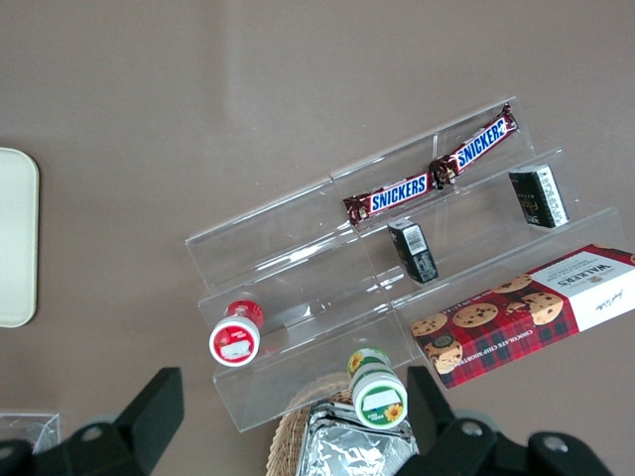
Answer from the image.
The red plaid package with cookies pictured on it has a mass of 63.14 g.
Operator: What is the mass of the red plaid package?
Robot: 63.14 g
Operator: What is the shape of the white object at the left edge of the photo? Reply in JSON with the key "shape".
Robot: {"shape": "rounded rectangle"}
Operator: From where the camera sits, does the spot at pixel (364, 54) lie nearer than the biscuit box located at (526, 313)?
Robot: no
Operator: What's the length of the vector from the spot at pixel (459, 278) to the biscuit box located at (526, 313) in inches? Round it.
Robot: 3 in
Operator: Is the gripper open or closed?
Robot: It is open.
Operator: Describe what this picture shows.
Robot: A clear divided organizer holding candy bars, small dark boxes and little bottles sits on a grey-brown surface, with a red plaid cookie box, a foil-covered item in a wicker basket and black gripper fingers nearby.
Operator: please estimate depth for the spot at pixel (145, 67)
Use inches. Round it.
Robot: I'd say 21 in.
